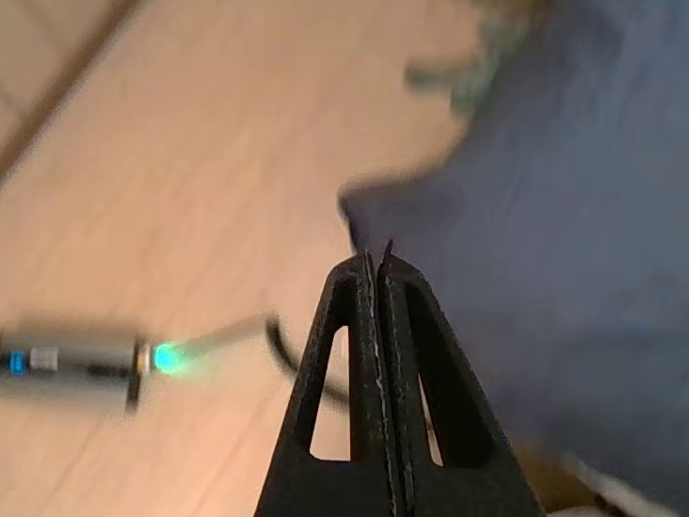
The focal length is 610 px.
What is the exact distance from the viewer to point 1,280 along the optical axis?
1045 millimetres

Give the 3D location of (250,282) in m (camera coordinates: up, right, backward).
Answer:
(-0.044, -0.162, -1.047)

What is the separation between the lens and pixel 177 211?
107.3 centimetres

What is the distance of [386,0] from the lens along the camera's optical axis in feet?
3.839

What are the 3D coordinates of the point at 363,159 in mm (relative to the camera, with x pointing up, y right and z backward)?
(173, 32, -1103)

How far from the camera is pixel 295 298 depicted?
1.043 meters

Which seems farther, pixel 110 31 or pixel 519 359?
pixel 110 31

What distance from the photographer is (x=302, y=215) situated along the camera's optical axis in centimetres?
107.6

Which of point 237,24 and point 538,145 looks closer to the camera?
point 538,145

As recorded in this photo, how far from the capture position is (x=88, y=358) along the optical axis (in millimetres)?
997

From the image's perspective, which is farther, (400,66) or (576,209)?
(400,66)

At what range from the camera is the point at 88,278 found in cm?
104.5

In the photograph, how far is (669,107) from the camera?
1.314 ft

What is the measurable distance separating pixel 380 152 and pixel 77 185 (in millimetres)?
544

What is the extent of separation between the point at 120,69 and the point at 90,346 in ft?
1.687

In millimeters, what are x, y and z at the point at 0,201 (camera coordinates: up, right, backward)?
(102, -618, -1077)

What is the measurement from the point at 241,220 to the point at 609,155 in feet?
2.494

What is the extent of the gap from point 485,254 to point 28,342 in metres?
0.881

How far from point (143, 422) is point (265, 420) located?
19.9cm

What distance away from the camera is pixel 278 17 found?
115.9cm

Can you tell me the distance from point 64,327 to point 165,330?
0.175 meters
